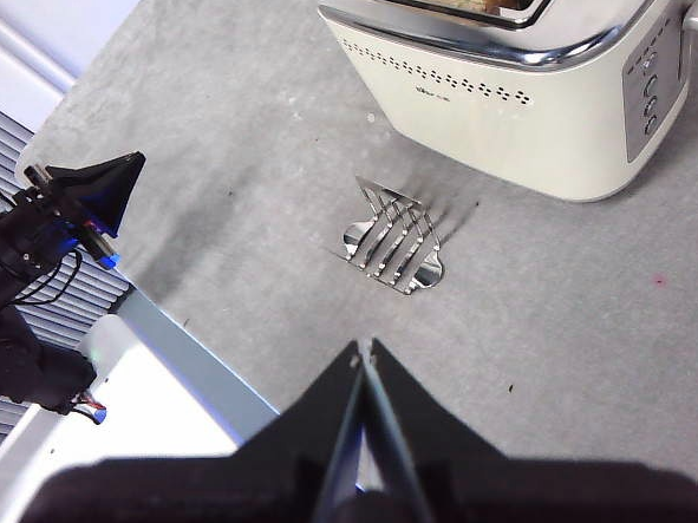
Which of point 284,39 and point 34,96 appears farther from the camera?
point 34,96

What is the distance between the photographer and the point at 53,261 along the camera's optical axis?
0.49 metres

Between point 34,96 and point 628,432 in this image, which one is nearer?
point 628,432

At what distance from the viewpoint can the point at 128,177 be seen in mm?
529

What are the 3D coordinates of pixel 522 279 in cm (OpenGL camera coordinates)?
(14.1, -1.4, -42.9)

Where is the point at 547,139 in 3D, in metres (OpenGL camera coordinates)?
(0.132, 0.081, -0.349)

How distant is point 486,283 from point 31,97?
1396 millimetres

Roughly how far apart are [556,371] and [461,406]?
0.08 metres

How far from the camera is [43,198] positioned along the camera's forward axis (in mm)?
481

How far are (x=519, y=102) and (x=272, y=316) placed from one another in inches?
12.36

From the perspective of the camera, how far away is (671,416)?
1.141 ft

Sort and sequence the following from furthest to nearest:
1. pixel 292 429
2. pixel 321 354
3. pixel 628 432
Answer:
pixel 321 354 > pixel 628 432 > pixel 292 429

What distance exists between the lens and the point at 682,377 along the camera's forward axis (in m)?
0.35

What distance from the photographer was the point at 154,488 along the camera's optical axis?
0.06 meters

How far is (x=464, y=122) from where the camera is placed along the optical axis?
1.296ft

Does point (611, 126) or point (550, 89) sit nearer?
point (550, 89)

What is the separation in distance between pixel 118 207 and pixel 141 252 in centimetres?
14.0

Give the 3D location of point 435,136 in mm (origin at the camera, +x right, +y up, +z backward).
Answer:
(75, 109, -458)

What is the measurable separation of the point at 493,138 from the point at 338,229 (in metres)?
0.20

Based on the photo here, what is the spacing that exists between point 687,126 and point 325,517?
0.46 meters

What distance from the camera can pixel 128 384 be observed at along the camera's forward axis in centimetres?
59.5

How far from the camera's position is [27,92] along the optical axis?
4.521 ft

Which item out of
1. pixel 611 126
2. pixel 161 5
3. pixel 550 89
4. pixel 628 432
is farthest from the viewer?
pixel 161 5
